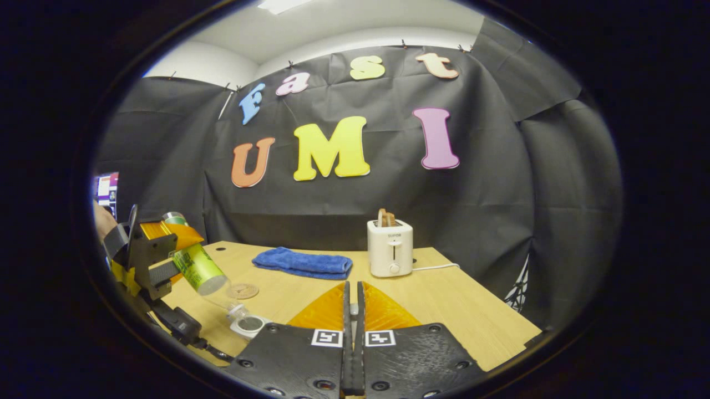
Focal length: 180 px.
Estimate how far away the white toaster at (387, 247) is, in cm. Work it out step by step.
True span ≈ 12.7 cm
Edge pixels: (367, 248), (412, 247)
Span in pixels = √((412 - 367)² + (248 - 247)²) = 45 px
Distance from the camera = focal length × true span / span in pixels = 180 × 12.7 / 45 = 50.8 cm
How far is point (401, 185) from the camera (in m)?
0.69
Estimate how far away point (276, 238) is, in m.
0.79
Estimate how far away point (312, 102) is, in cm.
81.4
